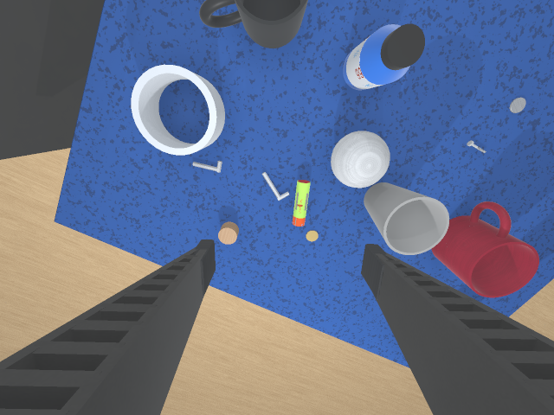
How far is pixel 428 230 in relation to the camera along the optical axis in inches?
11.15

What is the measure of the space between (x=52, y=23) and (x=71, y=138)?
0.243m

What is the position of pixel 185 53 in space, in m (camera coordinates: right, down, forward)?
(-0.107, -0.181, 0.281)

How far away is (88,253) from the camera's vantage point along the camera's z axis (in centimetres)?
128.4

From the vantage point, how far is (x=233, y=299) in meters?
1.405

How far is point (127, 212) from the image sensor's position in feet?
1.162

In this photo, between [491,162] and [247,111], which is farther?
[491,162]

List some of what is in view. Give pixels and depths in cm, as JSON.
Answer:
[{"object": "ball", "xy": [360, 159], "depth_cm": 26.2}, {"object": "bottle", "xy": [383, 56], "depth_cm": 20.1}, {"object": "hex key", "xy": [273, 188], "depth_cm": 33.7}, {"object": "cup", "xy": [409, 220], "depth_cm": 31.5}, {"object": "cylinder", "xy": [228, 233], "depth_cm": 34.5}, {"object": "battery", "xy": [300, 202], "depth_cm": 33.1}]

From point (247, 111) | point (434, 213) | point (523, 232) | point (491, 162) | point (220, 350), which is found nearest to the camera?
point (434, 213)

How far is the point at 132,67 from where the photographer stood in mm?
286

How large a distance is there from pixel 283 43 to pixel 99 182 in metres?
0.306

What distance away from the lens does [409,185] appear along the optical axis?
0.342m

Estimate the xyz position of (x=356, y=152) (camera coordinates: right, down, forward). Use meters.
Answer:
(0.087, -0.060, 0.263)

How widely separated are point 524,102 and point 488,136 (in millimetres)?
51

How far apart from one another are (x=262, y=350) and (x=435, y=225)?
1600 mm

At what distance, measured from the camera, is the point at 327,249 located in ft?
1.247

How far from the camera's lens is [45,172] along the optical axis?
3.679 feet

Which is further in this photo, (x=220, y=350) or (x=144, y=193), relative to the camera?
(x=220, y=350)
